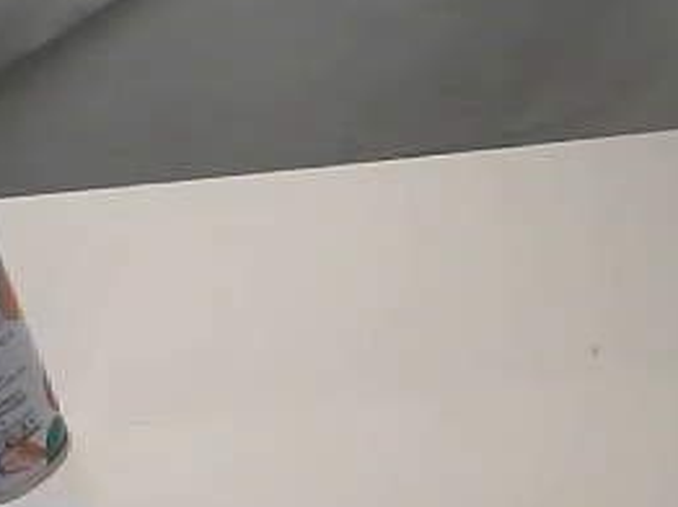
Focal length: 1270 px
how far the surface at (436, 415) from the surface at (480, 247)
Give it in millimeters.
The surface at (436, 415) and the surface at (480, 247) are 129 millimeters apart.
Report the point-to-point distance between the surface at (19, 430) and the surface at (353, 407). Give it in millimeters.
The Euclidean distance from the surface at (19, 430) to the surface at (353, 407) measures 120 millimeters.
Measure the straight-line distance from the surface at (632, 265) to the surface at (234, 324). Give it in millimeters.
Measured in 3D, the distance from the surface at (632, 265) to the surface at (234, 324) is 175 millimeters.
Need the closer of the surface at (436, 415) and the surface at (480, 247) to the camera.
The surface at (436, 415) and the surface at (480, 247) differ in depth, and the closer of them is the surface at (436, 415).
